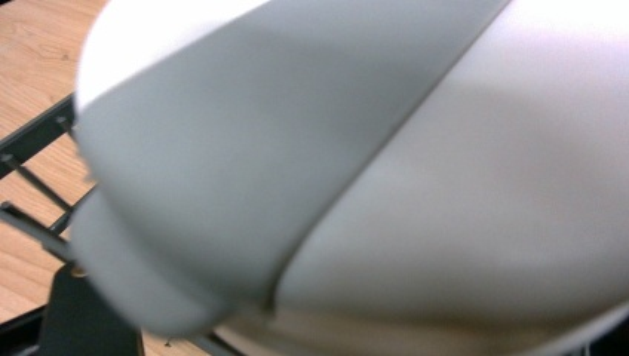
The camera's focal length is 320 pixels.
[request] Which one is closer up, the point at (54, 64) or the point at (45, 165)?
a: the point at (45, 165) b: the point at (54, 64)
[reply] a
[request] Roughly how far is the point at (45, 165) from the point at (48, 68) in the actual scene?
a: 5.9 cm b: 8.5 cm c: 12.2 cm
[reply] c
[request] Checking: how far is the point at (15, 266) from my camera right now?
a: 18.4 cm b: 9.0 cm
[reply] a
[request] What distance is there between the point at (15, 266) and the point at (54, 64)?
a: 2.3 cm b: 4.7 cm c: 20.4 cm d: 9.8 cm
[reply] c
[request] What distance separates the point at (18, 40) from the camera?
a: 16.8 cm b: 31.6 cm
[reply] b
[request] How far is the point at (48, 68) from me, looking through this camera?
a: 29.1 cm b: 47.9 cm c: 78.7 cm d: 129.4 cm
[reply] a
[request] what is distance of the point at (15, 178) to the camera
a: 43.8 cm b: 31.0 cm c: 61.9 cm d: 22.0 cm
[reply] d
